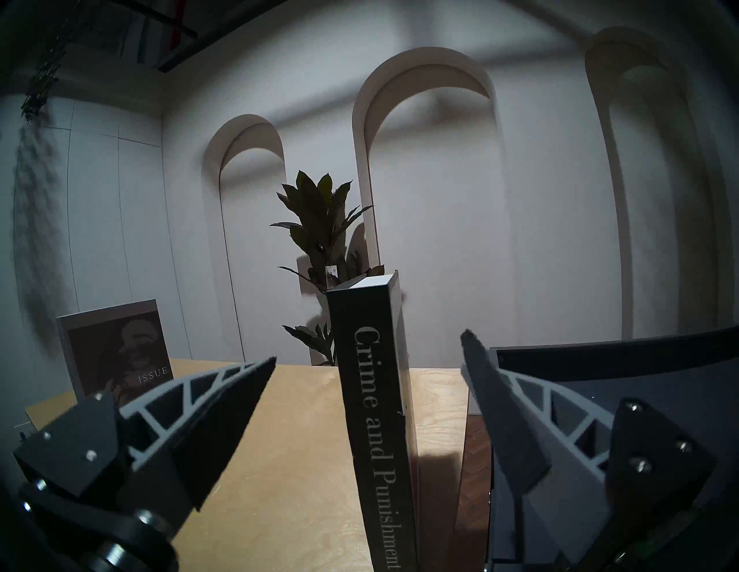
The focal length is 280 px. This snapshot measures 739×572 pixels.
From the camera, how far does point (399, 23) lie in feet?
4.55

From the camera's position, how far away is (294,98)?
1.68 metres

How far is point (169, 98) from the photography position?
6.718 ft

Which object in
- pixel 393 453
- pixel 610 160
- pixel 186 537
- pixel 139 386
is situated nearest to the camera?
pixel 393 453

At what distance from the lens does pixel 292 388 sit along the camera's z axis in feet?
2.22

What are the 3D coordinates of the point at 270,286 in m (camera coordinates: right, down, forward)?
(-0.727, -0.011, 2.116)

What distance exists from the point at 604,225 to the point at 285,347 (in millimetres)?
2142

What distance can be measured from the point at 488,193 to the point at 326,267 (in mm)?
999

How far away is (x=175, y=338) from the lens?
218.6 cm

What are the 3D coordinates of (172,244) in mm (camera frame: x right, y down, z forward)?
(-1612, -359, 2197)

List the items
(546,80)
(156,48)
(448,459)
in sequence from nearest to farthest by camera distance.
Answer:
(448,459), (546,80), (156,48)

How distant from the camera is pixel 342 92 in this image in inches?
61.59

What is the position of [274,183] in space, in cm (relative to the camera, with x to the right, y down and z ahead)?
(-67.4, -76.9, 200.8)

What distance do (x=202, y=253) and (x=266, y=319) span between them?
717 mm

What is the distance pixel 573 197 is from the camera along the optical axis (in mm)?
1228

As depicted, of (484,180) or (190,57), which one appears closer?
(484,180)

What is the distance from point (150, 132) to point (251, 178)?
3.316ft

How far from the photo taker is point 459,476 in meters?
0.33

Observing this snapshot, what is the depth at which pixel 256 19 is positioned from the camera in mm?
1702

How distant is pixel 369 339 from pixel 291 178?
1.80 meters

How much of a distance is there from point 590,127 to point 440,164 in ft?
2.62

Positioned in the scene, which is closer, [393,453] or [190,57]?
[393,453]

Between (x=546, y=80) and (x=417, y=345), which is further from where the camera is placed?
(x=417, y=345)
